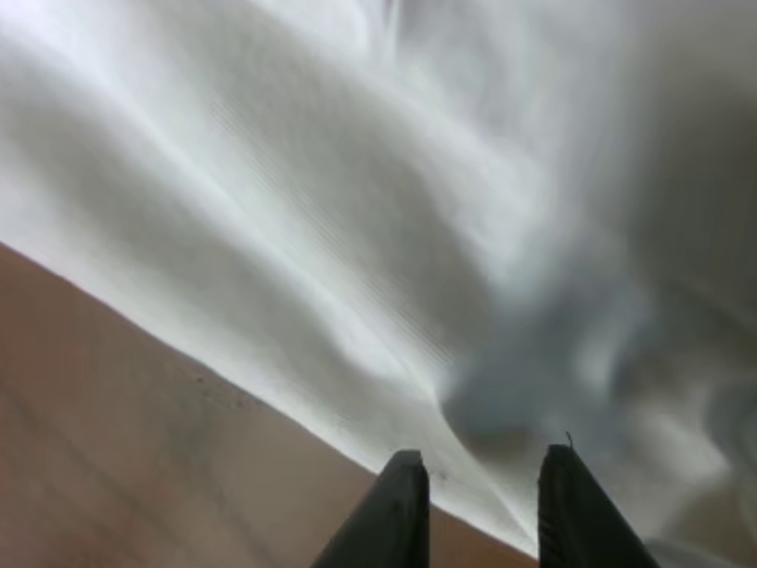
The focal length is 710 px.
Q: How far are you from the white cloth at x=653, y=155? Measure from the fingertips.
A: about 5.1 cm
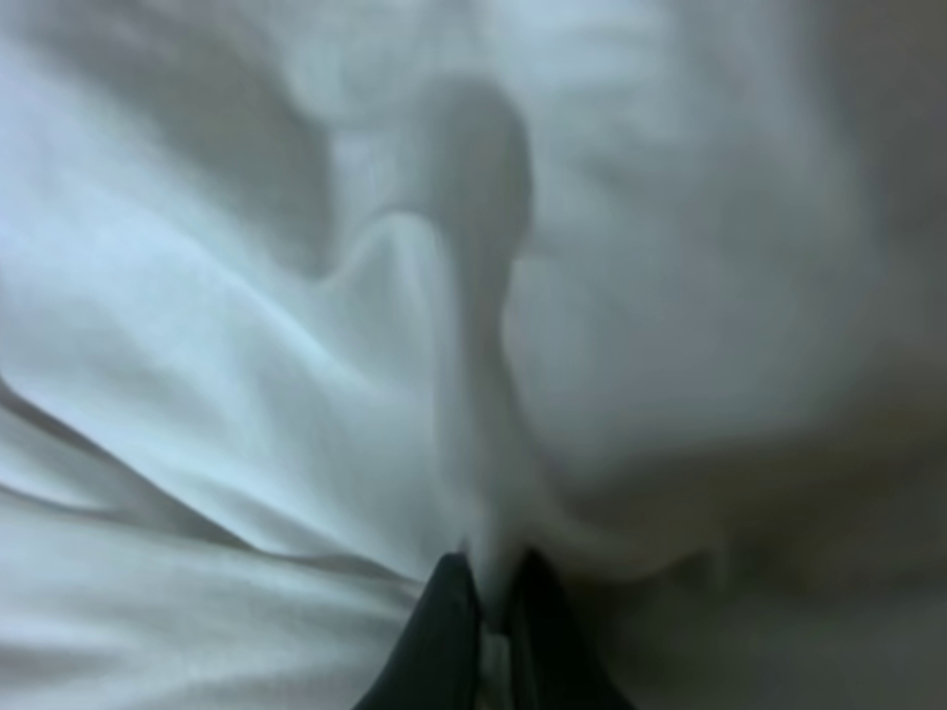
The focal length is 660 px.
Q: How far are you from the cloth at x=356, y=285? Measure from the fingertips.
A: about 5.5 cm
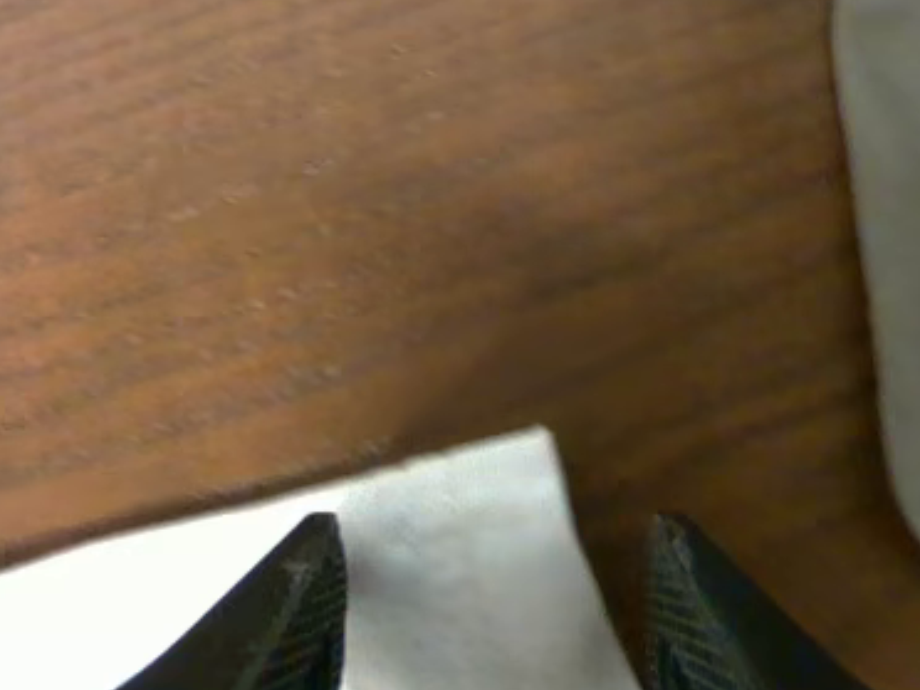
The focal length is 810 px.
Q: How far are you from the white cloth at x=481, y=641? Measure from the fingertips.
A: about 1.2 cm
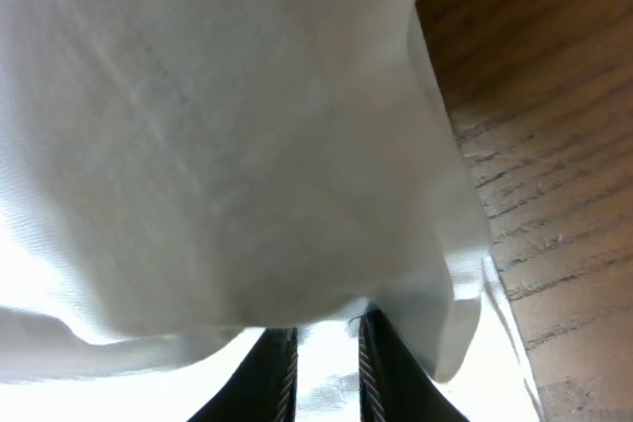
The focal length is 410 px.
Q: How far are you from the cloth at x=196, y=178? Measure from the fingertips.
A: about 4.8 cm
